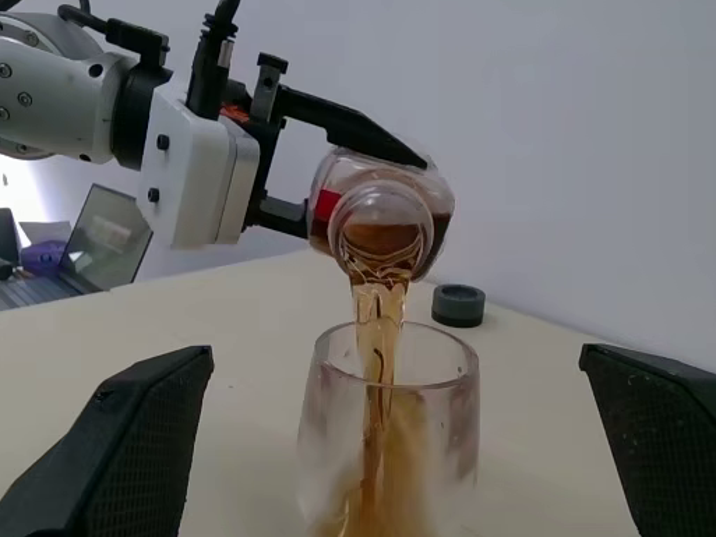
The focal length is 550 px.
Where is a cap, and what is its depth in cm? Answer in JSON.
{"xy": [458, 304], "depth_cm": 66.2}
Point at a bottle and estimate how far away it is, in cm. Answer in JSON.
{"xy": [374, 200], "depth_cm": 20.5}
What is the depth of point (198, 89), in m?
0.192
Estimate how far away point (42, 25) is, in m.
0.226
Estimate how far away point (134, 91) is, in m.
0.235
